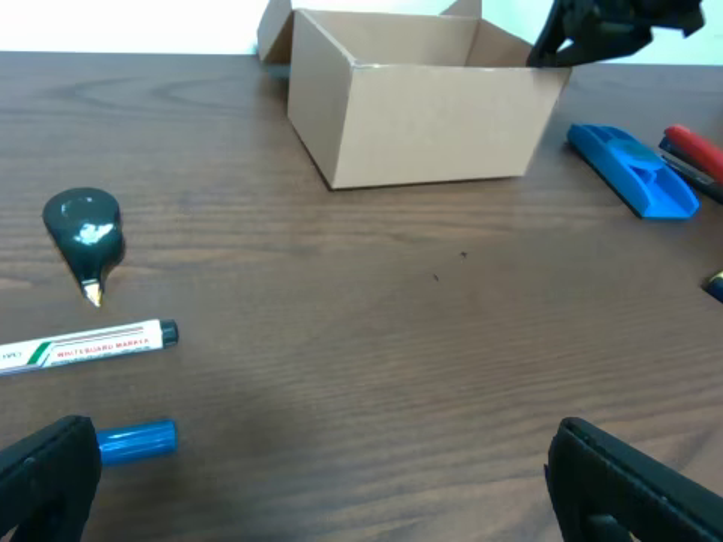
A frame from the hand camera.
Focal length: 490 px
the surface at (x=329, y=238) depth value (centimetres) ... 35.5
Distance (the surface at (x=622, y=354), the surface at (x=329, y=238)) (centimetres) ... 20.9
the surface at (x=21, y=307) depth from viewpoint (centimetres) ... 25.9
viewer distance to the surface at (x=536, y=446) (centimetres) ... 26.7
the surface at (x=21, y=307)–the surface at (x=509, y=185) distance (centimetres) ... 39.3
measured depth of the surface at (x=622, y=354) (centimetres) ... 33.0
closer to viewer the surface at (x=454, y=280) vs the surface at (x=573, y=232) ... surface at (x=454, y=280)
the surface at (x=573, y=232) ↔ the surface at (x=454, y=280) distance (centimetres) ... 13.8
